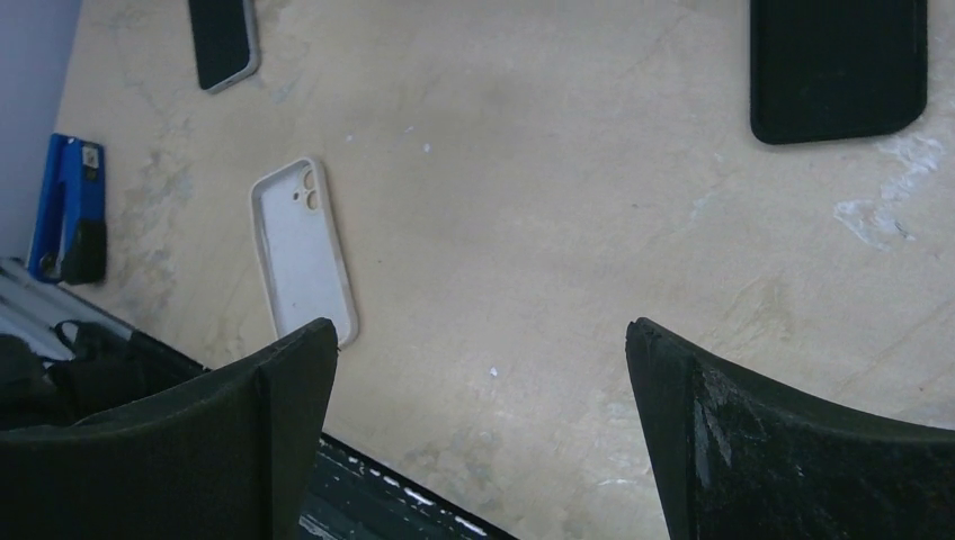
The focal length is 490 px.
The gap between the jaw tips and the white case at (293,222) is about 29.9cm.
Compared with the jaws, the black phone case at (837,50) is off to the right.
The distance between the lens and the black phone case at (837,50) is 25.1cm.
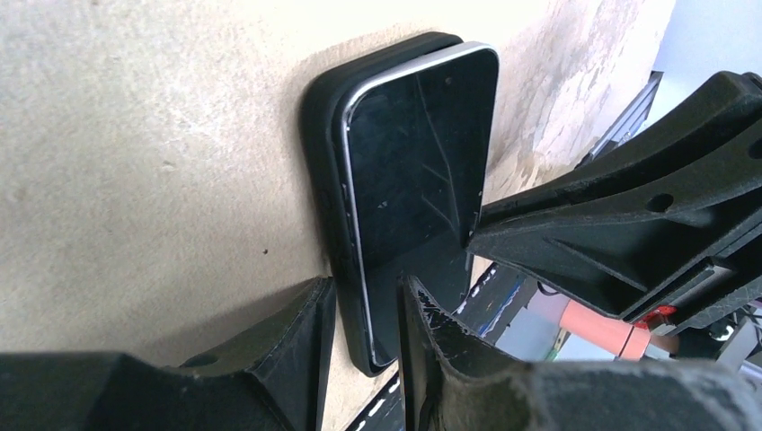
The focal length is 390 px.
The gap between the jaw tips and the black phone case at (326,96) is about 7.3cm.
